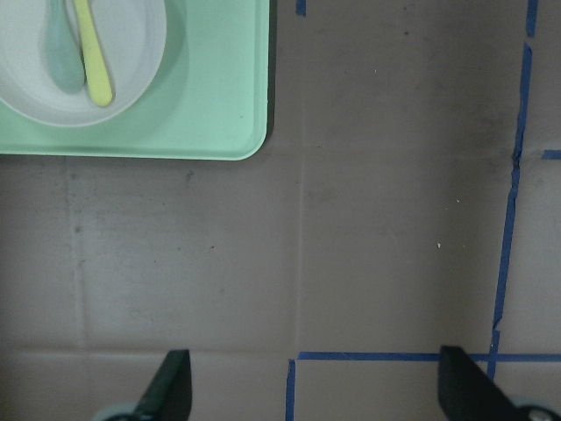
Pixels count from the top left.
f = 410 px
- What's the move from fingertips to the plate at x=131, y=26, per gripper axis?
- left: 6.5 inches, then up: 8.5 inches, then forward: 10.6 inches
